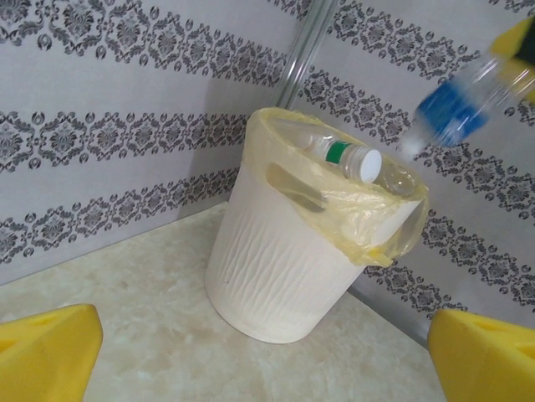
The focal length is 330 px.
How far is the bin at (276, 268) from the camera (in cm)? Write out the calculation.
True span ≈ 24.3 cm
Opposite edges: (226, 211), (393, 259)
Span in the image = sqrt((393 - 226)^2 + (259 - 211)^2) = 174 px
Depth = focal length * true span / span in the image = 330 * 24.3 / 174 = 46.1 cm
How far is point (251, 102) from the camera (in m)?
0.669
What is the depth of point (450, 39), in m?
0.559
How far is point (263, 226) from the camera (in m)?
0.428
